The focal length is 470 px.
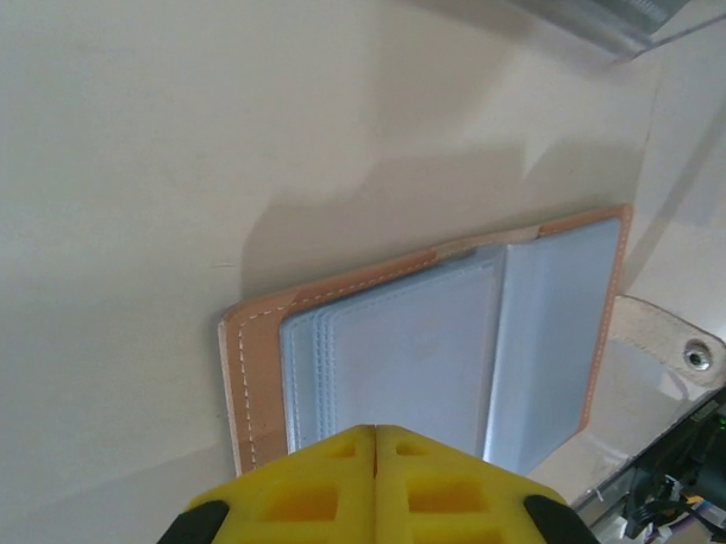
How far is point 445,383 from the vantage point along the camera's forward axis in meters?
0.129

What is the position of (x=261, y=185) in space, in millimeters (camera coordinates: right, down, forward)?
(-20, -17, 91)

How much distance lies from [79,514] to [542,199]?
0.472 ft

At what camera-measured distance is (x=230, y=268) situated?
0.303 ft

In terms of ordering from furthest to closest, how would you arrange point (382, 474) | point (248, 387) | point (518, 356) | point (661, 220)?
point (661, 220) → point (518, 356) → point (248, 387) → point (382, 474)

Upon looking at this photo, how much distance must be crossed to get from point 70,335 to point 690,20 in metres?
0.220

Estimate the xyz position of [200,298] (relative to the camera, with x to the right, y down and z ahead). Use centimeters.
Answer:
(-3.1, 0.5, 9.0)

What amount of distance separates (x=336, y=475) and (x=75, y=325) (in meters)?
0.050

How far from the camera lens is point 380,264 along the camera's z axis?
114 millimetres

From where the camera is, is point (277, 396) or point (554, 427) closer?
point (277, 396)

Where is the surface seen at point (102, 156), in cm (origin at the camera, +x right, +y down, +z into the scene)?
(-4.1, -1.8, 7.4)

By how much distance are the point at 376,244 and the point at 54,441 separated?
7.5 cm

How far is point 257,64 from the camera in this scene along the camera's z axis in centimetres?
8.4

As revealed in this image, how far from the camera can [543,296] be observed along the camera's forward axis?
0.146 m

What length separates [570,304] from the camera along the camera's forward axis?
15.9 cm

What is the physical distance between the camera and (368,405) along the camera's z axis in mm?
113

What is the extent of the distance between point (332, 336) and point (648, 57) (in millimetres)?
151

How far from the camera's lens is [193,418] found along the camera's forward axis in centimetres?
9.7

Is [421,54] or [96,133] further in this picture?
[421,54]

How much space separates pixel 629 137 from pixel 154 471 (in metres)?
0.183

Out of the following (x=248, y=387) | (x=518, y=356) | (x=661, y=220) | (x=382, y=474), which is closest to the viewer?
(x=382, y=474)

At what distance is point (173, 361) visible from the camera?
0.298 ft

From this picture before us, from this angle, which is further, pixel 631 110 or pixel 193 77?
pixel 631 110
